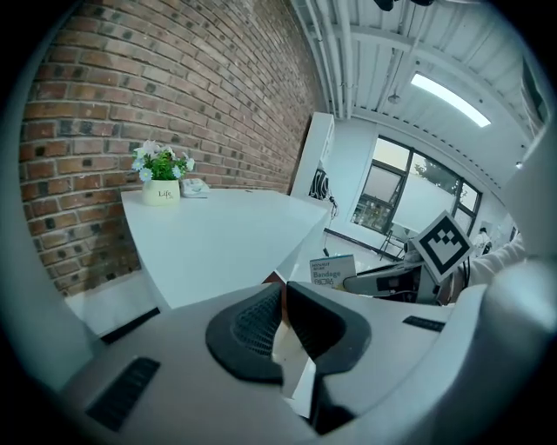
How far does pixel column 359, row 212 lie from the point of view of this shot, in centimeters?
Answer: 272.5
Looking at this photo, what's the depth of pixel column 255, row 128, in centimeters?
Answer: 80.9
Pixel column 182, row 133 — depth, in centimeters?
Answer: 43.6
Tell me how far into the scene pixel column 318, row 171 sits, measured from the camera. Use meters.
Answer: 1.641
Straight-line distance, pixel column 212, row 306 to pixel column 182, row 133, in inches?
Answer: 27.3
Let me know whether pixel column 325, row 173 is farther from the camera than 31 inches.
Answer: Yes.
